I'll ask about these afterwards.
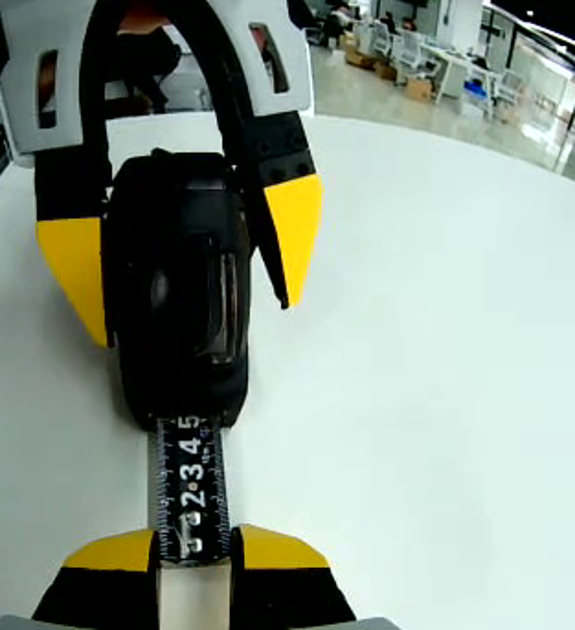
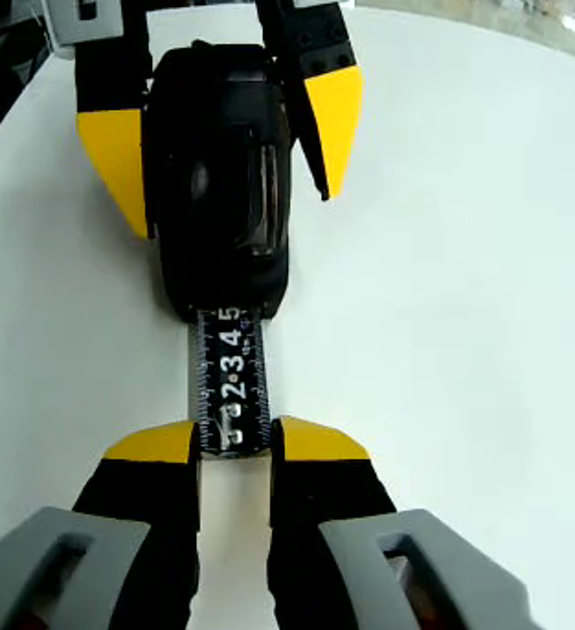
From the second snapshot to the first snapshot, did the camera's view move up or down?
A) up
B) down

A

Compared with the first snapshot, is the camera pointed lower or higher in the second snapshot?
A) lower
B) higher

A

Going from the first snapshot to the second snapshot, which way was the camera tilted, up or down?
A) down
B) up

A

